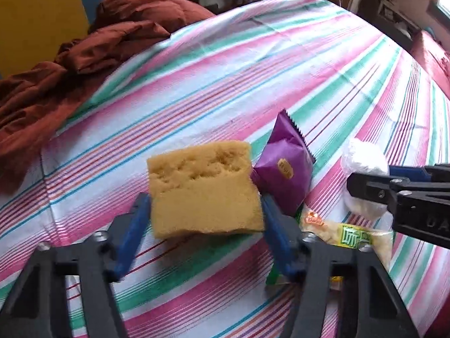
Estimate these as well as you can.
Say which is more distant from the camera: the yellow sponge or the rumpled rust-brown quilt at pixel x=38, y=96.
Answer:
rumpled rust-brown quilt
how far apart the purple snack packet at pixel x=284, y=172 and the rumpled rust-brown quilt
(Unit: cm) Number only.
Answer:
23.7
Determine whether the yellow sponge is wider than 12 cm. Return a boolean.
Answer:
false
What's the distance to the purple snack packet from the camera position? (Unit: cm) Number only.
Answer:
11.6
